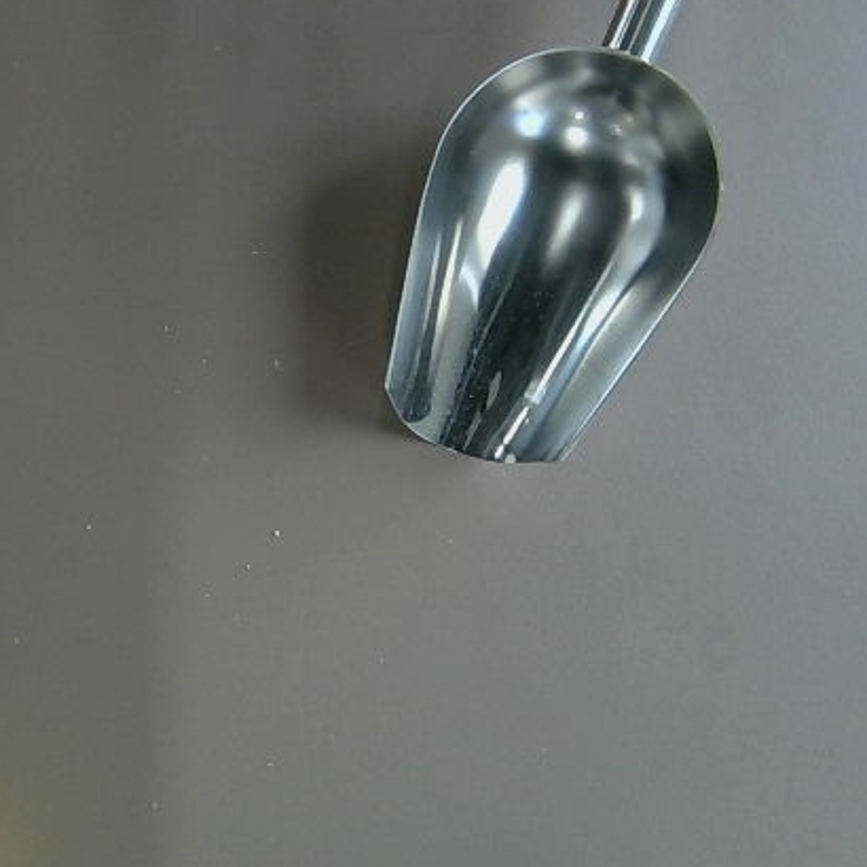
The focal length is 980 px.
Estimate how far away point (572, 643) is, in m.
0.367
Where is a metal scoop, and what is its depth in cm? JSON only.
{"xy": [569, 195], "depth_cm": 34.9}
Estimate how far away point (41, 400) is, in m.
0.365
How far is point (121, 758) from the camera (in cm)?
36.5
